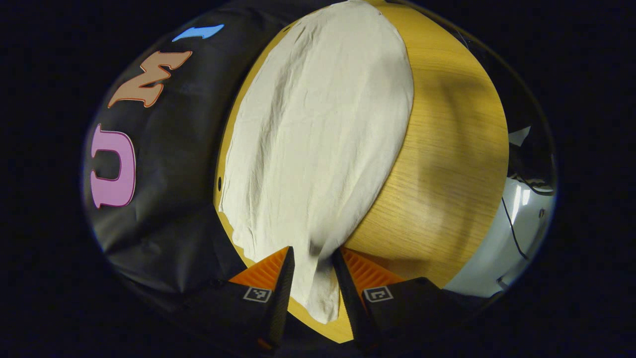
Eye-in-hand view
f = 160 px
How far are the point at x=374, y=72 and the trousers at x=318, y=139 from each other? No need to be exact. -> Around 98 mm
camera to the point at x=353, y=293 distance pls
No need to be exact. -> Around 66 mm
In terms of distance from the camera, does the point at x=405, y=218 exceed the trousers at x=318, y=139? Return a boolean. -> False
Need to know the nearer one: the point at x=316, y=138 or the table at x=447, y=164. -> The table at x=447, y=164
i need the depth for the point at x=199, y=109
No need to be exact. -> Around 383 mm
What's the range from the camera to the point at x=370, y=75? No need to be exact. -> Around 111 mm
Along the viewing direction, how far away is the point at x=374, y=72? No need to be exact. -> Around 107 mm
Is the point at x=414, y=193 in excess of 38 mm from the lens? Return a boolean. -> True
